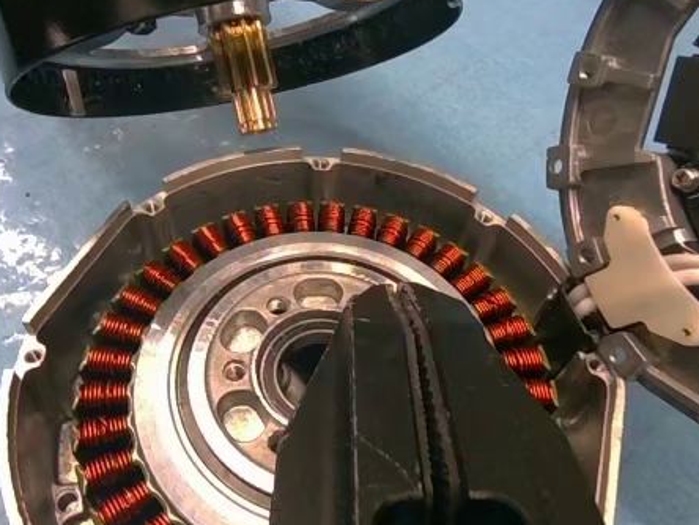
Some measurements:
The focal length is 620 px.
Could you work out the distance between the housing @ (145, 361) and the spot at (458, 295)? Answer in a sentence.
That's roughly 0.055 metres.
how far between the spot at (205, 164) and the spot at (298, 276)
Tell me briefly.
Around 0.029 metres.
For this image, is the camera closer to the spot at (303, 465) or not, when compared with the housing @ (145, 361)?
yes
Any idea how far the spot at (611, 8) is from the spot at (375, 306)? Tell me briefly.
Estimated: 0.062 metres.
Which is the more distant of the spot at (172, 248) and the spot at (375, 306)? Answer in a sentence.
The spot at (172, 248) is farther.
